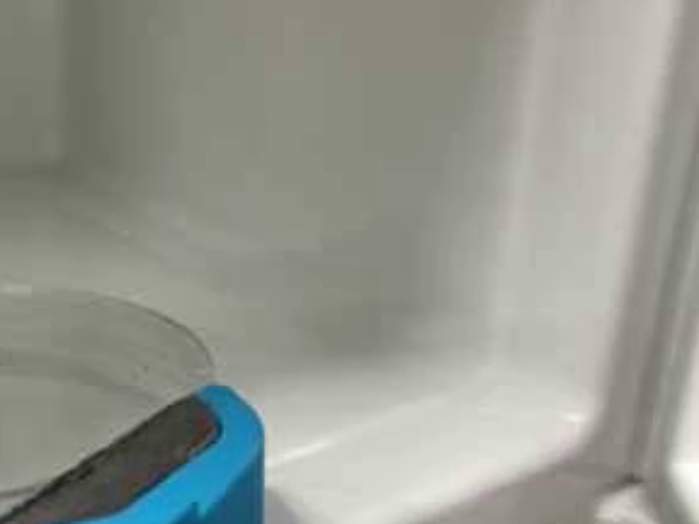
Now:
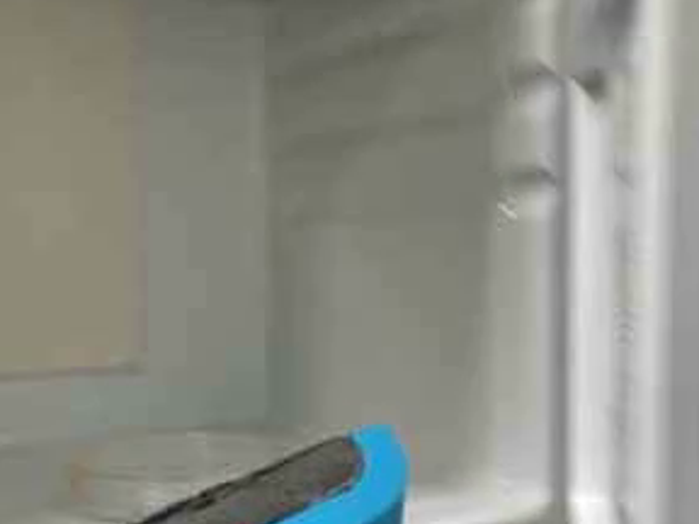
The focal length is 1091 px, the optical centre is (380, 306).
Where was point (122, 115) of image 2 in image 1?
out of view
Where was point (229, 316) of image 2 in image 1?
out of view
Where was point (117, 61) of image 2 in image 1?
out of view
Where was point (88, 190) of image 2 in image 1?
out of view
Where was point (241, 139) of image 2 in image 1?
out of view
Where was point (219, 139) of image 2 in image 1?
out of view
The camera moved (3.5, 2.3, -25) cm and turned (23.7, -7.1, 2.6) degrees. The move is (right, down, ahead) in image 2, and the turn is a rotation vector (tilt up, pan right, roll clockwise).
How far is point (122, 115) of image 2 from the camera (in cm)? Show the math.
Same point in image 1: out of view, so can't triangulate
Depth by eye ≈ 58.3 cm
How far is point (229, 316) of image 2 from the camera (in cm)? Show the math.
Same point in image 1: out of view, so can't triangulate
Depth by eye ≈ 61.8 cm
